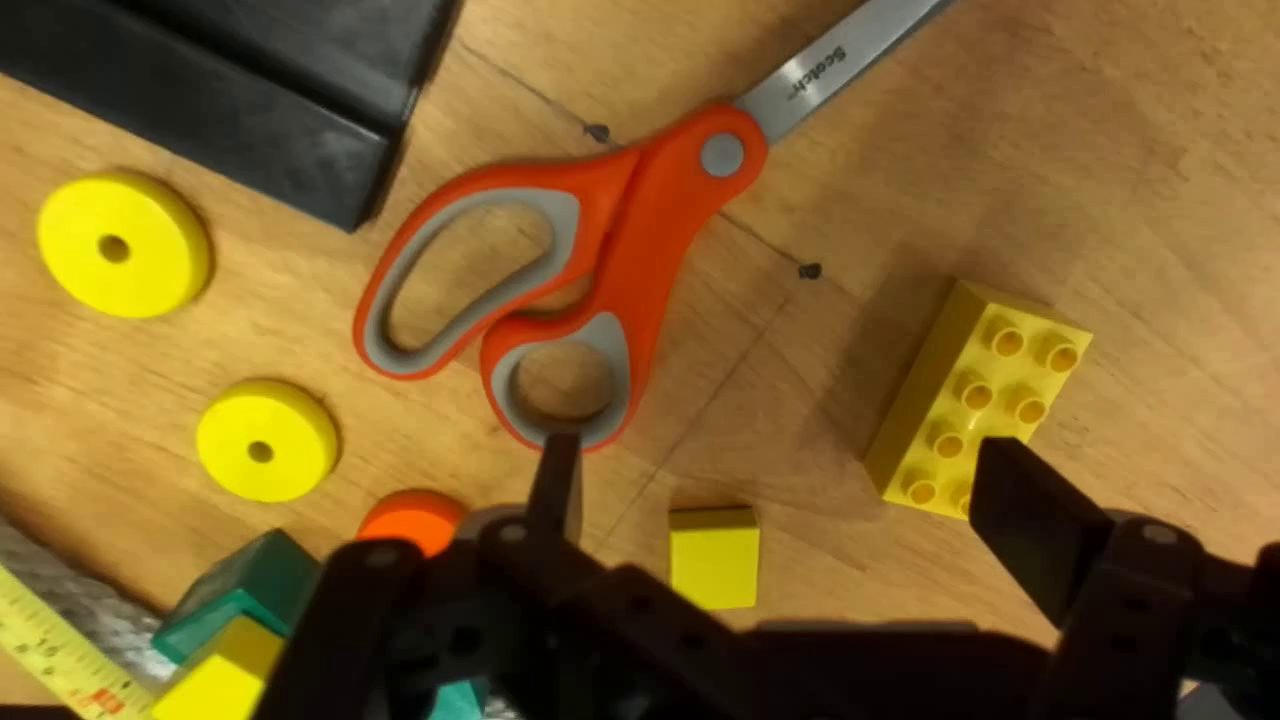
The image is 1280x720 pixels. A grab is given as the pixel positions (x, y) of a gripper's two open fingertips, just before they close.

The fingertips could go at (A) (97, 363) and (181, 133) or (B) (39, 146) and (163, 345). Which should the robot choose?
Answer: B

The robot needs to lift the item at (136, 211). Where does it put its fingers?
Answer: [[31, 250], [234, 232]]

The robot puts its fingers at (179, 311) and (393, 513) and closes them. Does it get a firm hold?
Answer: No

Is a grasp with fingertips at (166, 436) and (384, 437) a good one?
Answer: Yes

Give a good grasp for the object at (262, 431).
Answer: [[200, 485], [353, 382]]

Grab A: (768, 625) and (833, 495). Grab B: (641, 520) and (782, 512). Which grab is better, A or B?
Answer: B

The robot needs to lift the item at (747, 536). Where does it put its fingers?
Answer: [[638, 563], [793, 536]]

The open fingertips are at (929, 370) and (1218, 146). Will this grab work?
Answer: No

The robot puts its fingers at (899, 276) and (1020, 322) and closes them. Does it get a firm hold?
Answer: No

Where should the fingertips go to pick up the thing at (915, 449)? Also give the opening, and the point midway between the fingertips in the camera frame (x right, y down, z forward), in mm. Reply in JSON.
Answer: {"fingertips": [[860, 359], [1062, 422]], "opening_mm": 68, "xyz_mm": [94, 8, 214]}

